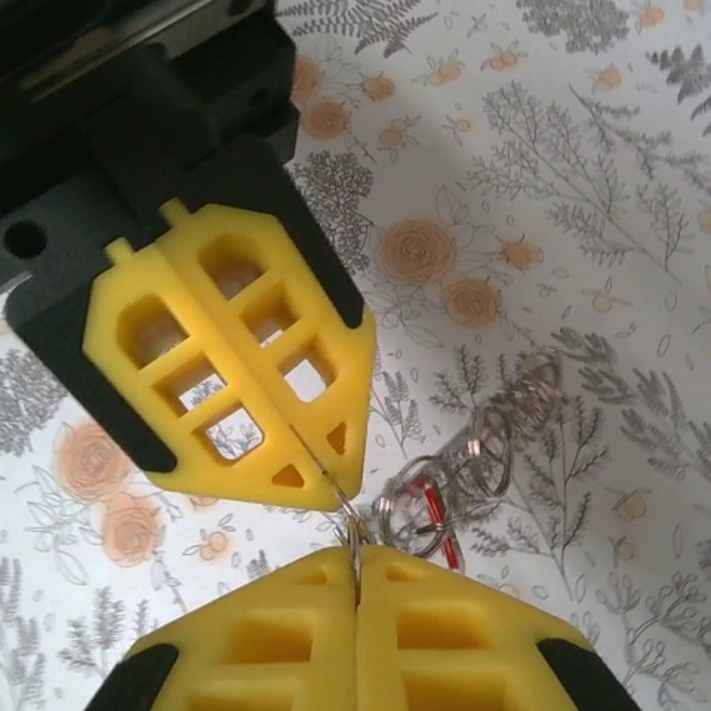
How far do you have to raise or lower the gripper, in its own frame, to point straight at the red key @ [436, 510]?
10.2 centimetres down
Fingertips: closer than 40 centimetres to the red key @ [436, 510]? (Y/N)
Y
